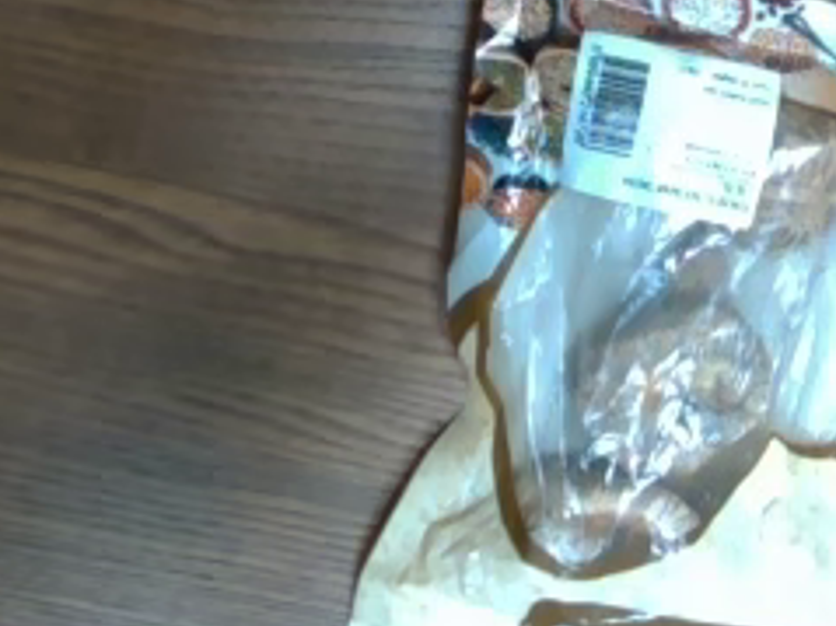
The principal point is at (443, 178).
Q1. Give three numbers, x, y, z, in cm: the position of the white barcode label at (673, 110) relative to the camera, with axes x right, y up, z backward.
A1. [5.5, 1.7, -27.5]

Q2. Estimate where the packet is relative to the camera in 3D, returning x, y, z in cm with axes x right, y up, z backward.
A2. [7.7, 0.0, -27.8]

